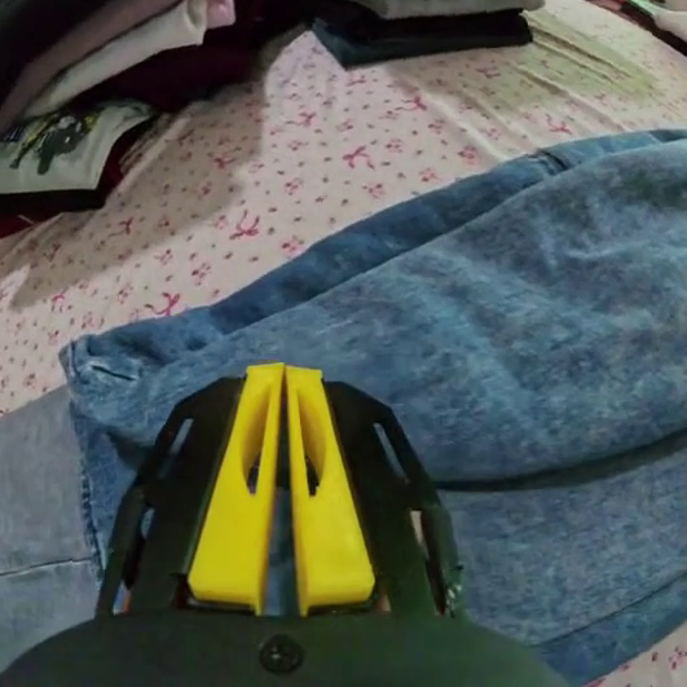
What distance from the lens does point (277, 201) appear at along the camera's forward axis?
303mm

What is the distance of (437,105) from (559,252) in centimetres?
22.9

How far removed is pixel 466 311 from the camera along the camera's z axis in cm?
19.3

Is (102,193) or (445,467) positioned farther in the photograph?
(102,193)

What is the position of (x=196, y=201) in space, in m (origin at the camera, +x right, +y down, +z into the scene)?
(-0.139, -0.141, 0.322)

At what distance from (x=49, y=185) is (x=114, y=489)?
32.7 cm

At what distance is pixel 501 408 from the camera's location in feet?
0.537

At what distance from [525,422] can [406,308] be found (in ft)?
0.281

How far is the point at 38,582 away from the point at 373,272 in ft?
1.091

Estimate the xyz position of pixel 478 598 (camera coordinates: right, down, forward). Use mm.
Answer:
(70, 119, 144)

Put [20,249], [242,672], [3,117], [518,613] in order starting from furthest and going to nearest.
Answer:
[20,249] → [3,117] → [518,613] → [242,672]

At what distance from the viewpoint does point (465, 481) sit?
6.40 inches

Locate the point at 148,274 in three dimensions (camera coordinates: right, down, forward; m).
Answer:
(-0.172, -0.065, 0.292)

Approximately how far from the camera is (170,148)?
37.3 cm

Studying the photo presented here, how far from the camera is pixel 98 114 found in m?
0.315

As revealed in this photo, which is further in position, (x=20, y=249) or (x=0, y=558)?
(x=20, y=249)

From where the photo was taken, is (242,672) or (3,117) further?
(3,117)

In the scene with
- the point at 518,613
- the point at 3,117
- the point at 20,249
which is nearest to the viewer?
the point at 518,613

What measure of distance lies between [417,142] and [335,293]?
19.6 centimetres

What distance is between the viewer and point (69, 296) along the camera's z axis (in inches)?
11.89

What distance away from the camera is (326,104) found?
1.168 ft

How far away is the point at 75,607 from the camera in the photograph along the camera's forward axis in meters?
0.167

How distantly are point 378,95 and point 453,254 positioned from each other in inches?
10.11
